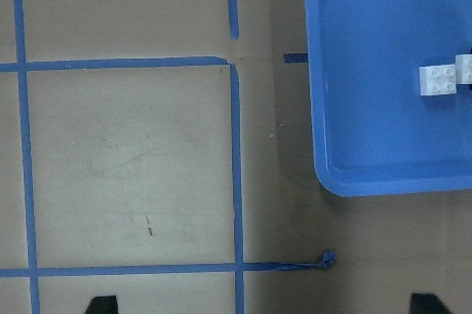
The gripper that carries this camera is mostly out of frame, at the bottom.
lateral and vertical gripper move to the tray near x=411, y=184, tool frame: right 18 cm, then down 4 cm
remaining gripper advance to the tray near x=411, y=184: 36 cm
